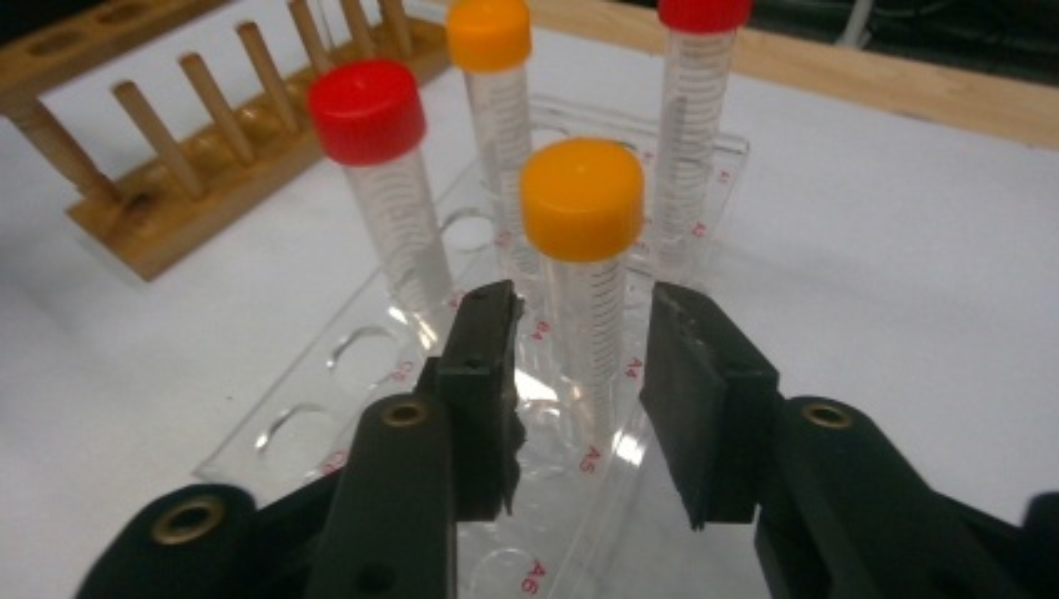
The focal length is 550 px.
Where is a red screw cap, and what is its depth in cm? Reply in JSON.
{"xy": [365, 108], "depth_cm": 9.7}
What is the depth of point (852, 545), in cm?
4.9
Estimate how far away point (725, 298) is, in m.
0.221
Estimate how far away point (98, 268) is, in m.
0.266
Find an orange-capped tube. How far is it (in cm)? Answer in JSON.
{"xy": [583, 175], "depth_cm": 8.8}
